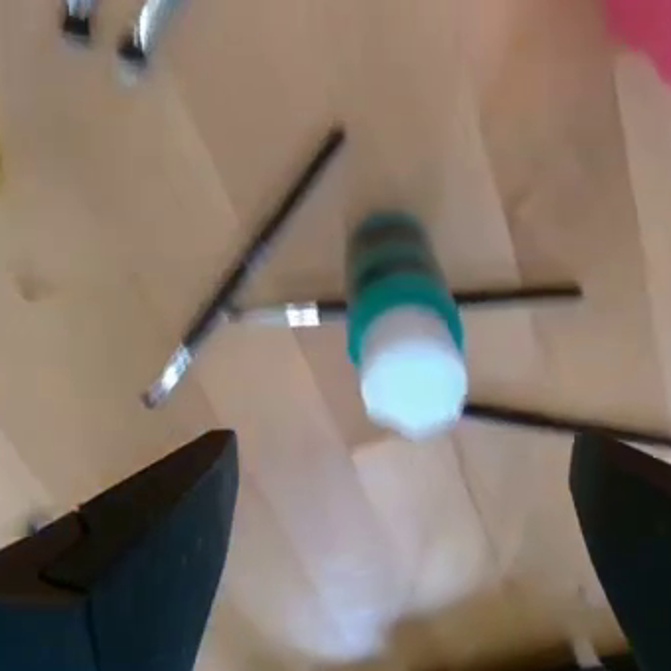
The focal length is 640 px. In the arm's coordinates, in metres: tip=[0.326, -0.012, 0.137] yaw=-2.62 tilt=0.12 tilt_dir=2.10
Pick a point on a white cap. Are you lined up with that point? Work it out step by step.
White cap: pixel (413, 372)
Going straight down, the gripper lands at: (388, 289)
Offset right in the image: about 0.005 m
Offset up in the image: about -0.012 m
Image right, in the arm's axes = (cos(yaw), sin(yaw)) = (cos(-2.62), sin(-2.62)) = (-0.867, -0.498)
Image up, in the arm's axes = (-sin(yaw), cos(yaw)) = (0.498, -0.867)
Move = offset right * image right + offset up * image up = 0.005 * (-0.867, -0.498) + (-0.012) * (0.498, -0.867) = (-0.010, 0.008) m
New position = tip + move = (0.326, -0.012) + (-0.010, 0.008) = (0.316, -0.004) m
Length of the move = sqrt((-0.010)^2 + 0.008^2) = 0.013 m
Lined up (within 0.02 m)? 0.013 < 0.02, so yes
